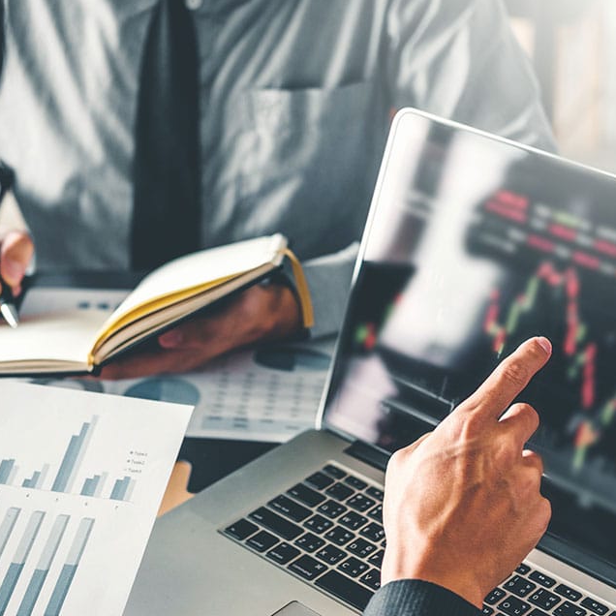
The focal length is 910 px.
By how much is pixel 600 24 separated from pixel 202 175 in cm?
204

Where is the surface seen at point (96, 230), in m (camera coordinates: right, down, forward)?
(-0.31, -0.11, 1.33)

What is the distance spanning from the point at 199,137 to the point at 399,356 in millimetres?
593

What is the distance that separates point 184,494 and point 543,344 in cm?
34

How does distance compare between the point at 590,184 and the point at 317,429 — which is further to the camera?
the point at 317,429

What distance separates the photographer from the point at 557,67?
242cm

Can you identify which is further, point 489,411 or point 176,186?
point 176,186

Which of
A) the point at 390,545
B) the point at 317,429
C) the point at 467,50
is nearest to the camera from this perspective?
the point at 390,545

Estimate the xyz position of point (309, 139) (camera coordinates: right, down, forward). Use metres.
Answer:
(0.00, -0.24, 1.30)

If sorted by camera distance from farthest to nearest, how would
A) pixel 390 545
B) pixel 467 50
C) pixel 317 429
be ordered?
pixel 467 50, pixel 317 429, pixel 390 545

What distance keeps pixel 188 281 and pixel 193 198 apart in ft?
1.32

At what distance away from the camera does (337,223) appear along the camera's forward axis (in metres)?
1.35

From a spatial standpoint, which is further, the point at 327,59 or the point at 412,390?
the point at 327,59

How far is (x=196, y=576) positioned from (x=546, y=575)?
267mm

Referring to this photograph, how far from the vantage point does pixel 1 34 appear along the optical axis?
130 centimetres

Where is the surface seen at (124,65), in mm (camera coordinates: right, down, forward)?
(-253, -334, 1261)

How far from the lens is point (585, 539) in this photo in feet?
2.33

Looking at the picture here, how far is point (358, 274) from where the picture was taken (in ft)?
2.67

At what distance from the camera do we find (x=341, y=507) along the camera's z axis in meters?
0.75

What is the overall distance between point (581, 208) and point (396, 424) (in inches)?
9.7

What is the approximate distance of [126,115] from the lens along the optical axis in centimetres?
128

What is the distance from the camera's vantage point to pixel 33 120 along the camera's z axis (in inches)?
52.1

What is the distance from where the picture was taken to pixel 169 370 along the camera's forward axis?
96 centimetres
